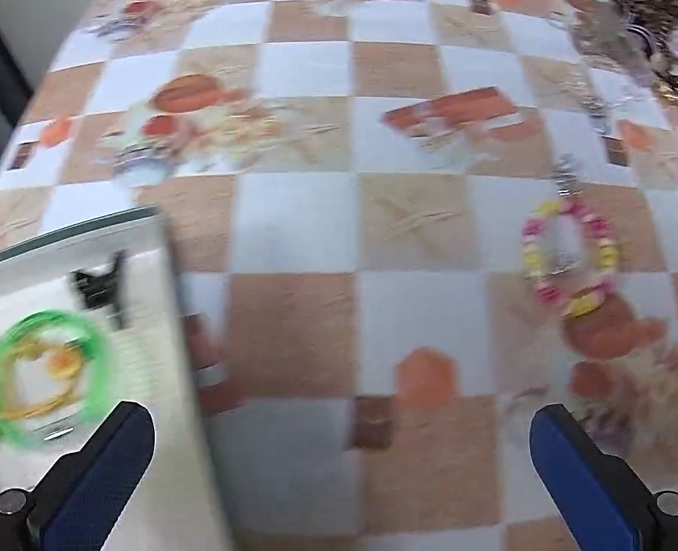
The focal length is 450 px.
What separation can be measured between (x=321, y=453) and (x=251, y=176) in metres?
0.16

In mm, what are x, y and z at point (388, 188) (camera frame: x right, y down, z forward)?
(28, -49, 251)

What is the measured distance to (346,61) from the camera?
0.974 feet

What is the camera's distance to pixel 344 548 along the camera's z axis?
0.17 metres

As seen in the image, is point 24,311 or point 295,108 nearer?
point 24,311

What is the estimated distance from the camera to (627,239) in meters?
0.24

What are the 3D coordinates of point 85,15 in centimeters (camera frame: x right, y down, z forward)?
(-24.9, -25.5, 33.9)

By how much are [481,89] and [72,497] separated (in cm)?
31.6

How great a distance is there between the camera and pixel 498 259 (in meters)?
0.23

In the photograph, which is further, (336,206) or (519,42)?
(519,42)

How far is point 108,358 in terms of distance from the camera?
0.658 ft

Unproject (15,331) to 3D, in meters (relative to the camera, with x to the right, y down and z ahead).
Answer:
(-0.174, 0.030, 0.197)

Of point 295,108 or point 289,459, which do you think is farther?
point 295,108

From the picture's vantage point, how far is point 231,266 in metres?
0.23

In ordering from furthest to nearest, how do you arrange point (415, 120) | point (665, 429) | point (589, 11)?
point (589, 11) → point (415, 120) → point (665, 429)

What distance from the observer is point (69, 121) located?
279 mm

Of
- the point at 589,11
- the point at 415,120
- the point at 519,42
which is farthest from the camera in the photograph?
the point at 589,11

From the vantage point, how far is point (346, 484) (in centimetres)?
18.6

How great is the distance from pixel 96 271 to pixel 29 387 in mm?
75

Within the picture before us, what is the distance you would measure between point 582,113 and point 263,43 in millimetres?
242

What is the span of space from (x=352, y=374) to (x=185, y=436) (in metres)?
0.08

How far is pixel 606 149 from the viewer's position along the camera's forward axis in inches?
10.56

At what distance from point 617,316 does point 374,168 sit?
16.4 cm
